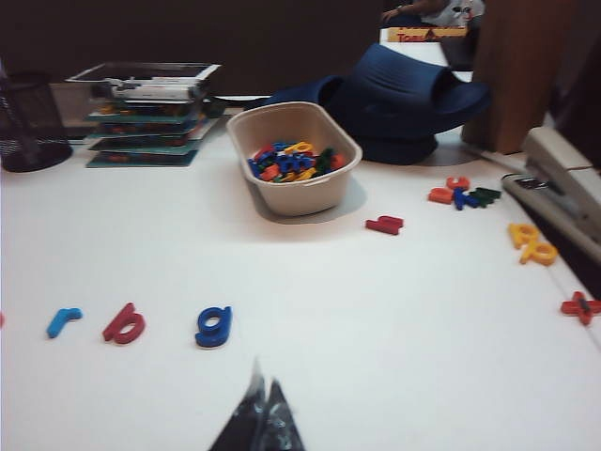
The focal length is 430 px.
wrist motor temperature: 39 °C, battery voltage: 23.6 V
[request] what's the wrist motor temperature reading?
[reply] 39 °C
[request] Identify the one closer to the camera: the point at (392, 303) or the point at (22, 68).
[reply] The point at (392, 303).
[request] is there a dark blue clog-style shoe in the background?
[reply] yes, there's a dark blue clog towards the back of the table.
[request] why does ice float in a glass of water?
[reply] ice floats because it's less dense than liquid water.
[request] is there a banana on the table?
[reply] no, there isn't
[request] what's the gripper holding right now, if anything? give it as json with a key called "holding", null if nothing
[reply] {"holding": null}
[request] From this vantage point, how far off is the spot at (562, 191)? (Unit: cm)
[reply] Approximately 39.0 centimetres.
[request] Determine the distance from the point at (392, 303) to the spot at (562, 191). (Unit: cm)
[reply] Approximately 20.7 centimetres.
